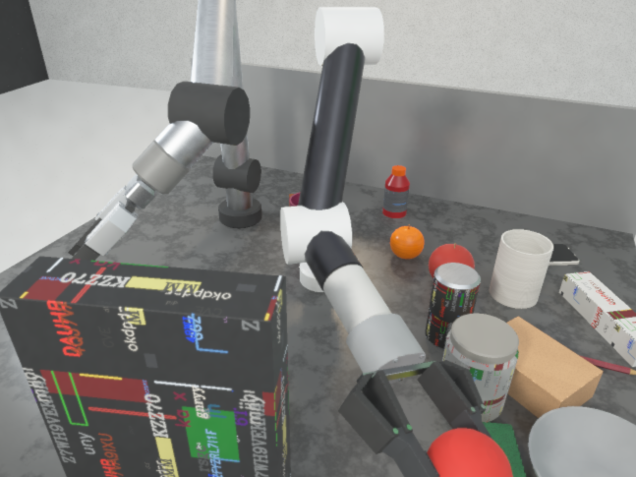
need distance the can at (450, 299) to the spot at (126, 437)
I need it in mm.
465
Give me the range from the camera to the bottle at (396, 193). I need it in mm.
1097
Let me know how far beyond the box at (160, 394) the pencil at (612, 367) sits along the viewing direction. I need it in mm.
343
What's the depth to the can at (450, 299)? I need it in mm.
713
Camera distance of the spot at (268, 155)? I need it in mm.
1374
